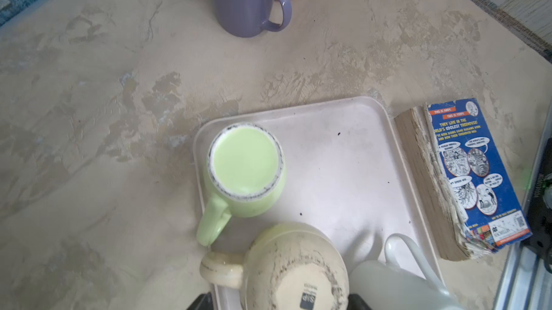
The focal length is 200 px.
To keep clear of the lavender mug @ (241, 10), which way should the gripper head, left or right, from the camera's view?
right
Which fits the blank to make this false, closer to or farther from: 'the cream mug @ (288, 277) is ___ the camera than the lavender mug @ (241, 10)'?
farther from
Which fits the blank to make this true, farther from or closer to: 'the cream mug @ (288, 277) is ___ the camera than the lavender mug @ (241, 10)'?
closer to
